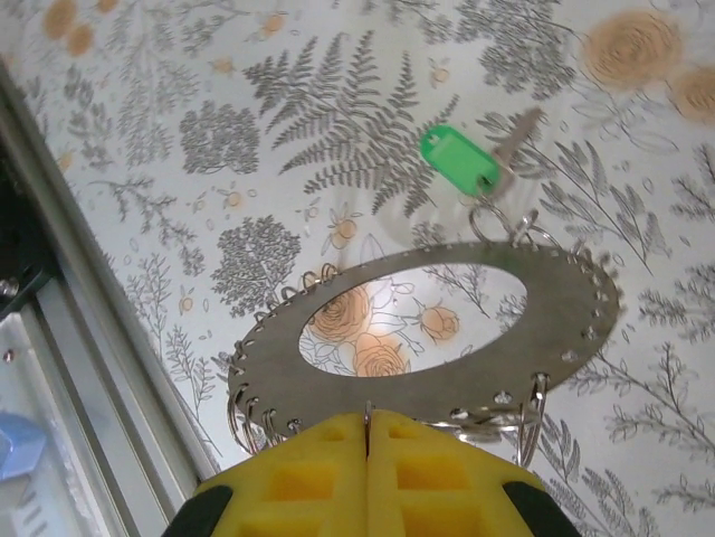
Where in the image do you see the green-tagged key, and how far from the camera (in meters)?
(461, 160), 0.218 meters

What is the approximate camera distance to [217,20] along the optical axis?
30.6cm

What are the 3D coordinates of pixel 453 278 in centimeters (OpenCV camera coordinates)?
(4.7, 0.5, 22.1)

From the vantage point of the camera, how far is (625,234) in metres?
0.198

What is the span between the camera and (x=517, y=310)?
208 mm

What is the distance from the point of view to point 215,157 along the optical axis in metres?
0.286

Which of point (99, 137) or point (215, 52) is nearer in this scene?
point (215, 52)

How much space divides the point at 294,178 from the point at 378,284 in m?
0.085

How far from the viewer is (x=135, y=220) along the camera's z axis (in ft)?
0.983

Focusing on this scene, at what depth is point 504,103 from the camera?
0.227 metres

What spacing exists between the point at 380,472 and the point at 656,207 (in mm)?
192

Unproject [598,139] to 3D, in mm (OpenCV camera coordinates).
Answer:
(114, -62, 208)

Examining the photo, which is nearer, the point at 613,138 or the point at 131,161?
the point at 613,138

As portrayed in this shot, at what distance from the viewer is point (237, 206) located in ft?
0.895

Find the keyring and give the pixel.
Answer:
[559, 324]

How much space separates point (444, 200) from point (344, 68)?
106 millimetres

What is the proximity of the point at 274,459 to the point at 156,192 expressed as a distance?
27.2 centimetres

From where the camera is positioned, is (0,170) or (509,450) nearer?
(509,450)

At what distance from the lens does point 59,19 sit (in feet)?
1.209
